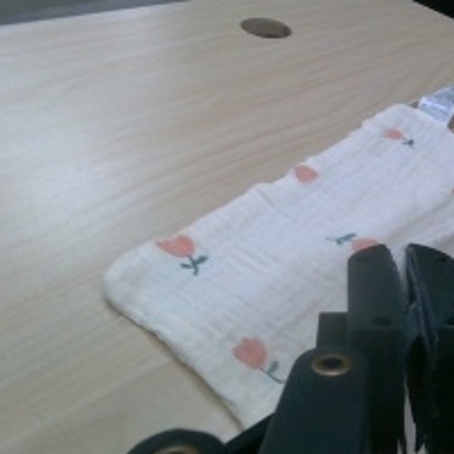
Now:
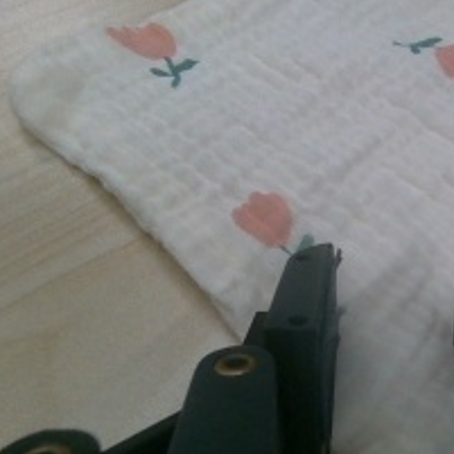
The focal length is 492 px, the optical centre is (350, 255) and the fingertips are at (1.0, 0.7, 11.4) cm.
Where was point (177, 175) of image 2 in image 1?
[200, 329]
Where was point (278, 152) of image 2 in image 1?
[257, 313]
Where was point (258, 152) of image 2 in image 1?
[245, 314]
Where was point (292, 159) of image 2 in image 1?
[265, 317]
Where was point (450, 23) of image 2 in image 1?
[362, 223]
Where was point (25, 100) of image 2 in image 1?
[114, 289]
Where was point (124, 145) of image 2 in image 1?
[169, 313]
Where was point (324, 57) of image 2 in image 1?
[283, 251]
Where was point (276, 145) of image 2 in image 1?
[256, 309]
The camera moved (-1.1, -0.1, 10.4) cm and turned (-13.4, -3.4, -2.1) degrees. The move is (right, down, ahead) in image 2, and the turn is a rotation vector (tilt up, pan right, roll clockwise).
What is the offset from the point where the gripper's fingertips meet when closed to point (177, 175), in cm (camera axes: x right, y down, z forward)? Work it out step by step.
Match in image 1: (200, 329)
Lens distortion: small
Corrected for the turn = (200, 329) rotated by (13.4, 3.4, 2.1) degrees = (232, 208)
Disparity in x = 232 − 177 = 55 px
Pixels from centre = 232 − 350 = -118 px
Depth = (focal length × move right − pixels from centre × move ahead) ÷ disparity = (492 × (-1.1) − (-118) × 10.4) ÷ 55 = (-541.2 − (-1227.2)) ÷ 55 = 686 ÷ 55 = 12.5 cm
Right of the camera = (x − centre x) × depth ÷ focal length = (177 − 350) × 12.5 ÷ 492 = -4.4 cm
Down from the camera = (y − centre y) × depth ÷ focal length = (175 − 255) × 12.5 ÷ 492 = -2.0 cm
From the fingertips = (right, down, depth) − fingertips = (-4.4, -2.0, 12.5) − (1.0, 0.7, 11.4) = (-5.4, -2.7, 1.1) cm
Is that point where the fingertips would close? no
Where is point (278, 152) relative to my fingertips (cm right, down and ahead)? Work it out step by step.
Match in image 1: (257, 313)
Lens distortion: small
Corrected for the turn = (257, 313) rotated by (13.4, 3.4, 2.1) degrees = (287, 195)
Disparity in y = 195 − 152 = 43 px
Pixels from centre = 195 − 255 = -60 px
Depth = (focal length × move down − pixels from centre × move ahead) ÷ disparity = (492 × (-0.1) − (-60) × 10.4) ÷ 43 = (-49.2 − (-624)) ÷ 43 = 574.8 ÷ 43 = 13.4 cm
Right of the camera = (x − centre x) × depth ÷ focal length = (278 − 350) × 13.4 ÷ 492 = -2.0 cm
Down from the camera = (y − centre y) × depth ÷ focal length = (152 − 255) × 13.4 ÷ 492 = -2.8 cm
From the fingertips = (right, down, depth) − fingertips = (-2.0, -2.8, 13.4) − (1.0, 0.7, 11.4) = (-3.0, -3.5, 2.0) cm
Is that point where the fingertips would close? no
